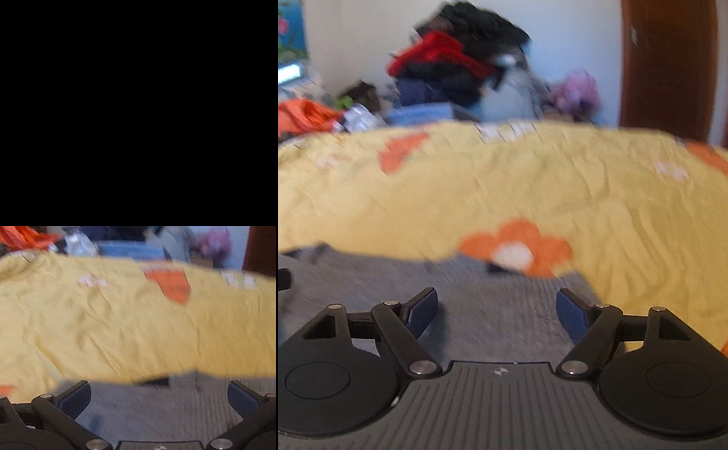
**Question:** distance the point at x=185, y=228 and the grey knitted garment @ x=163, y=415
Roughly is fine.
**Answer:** Around 67 inches.

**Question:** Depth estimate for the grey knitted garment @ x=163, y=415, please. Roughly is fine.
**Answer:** Close to 7 inches.

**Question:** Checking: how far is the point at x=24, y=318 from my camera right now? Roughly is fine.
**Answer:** 12 inches from the camera.

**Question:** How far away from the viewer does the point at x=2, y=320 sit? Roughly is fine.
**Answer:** Approximately 12 inches.

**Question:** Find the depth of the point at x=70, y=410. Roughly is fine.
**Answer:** 4 inches from the camera.

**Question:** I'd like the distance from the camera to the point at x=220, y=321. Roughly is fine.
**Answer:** Somewhere near 12 inches.

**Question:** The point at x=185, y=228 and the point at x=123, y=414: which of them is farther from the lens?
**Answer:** The farther one is the point at x=185, y=228.

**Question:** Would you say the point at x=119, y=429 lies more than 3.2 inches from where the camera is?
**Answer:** yes

